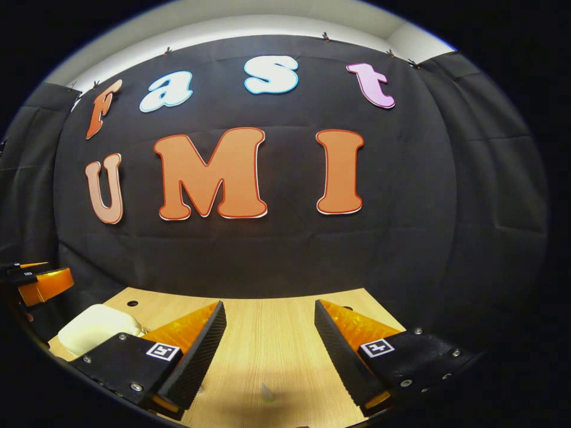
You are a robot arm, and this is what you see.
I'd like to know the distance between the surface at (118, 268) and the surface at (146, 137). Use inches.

25.7 inches

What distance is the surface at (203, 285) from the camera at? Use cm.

63.3 centimeters

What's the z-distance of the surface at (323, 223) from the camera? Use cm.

61.1 centimeters

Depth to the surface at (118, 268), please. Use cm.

57.4 centimeters

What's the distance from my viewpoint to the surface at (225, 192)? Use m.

0.544 meters

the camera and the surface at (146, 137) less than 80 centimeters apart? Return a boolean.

true

